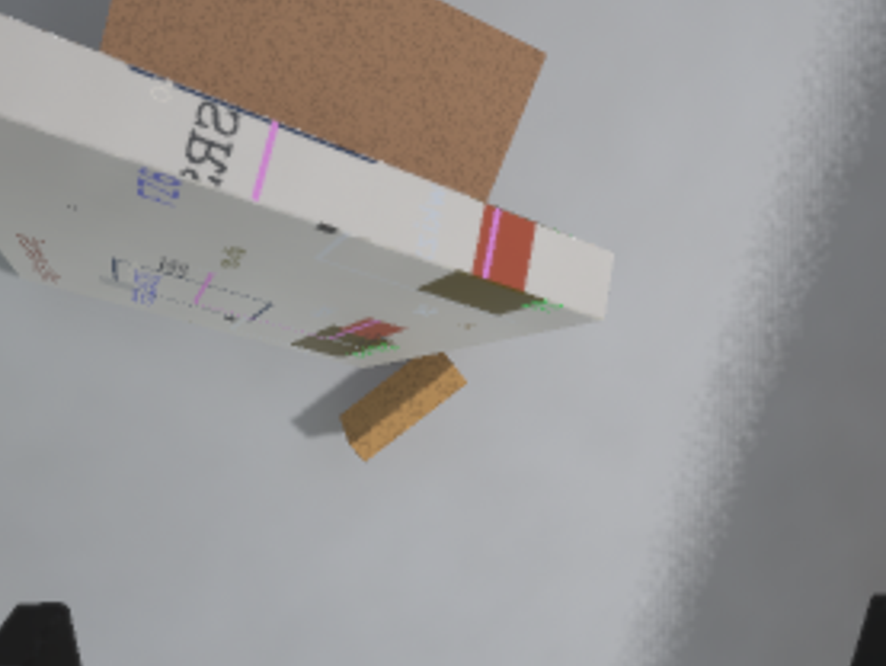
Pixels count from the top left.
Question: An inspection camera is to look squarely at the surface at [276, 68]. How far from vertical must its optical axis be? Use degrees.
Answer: 0

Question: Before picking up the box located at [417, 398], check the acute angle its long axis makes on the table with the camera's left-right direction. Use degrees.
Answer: 34

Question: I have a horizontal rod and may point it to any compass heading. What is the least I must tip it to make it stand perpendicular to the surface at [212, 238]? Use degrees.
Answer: 28

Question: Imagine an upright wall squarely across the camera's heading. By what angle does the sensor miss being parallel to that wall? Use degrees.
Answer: 63

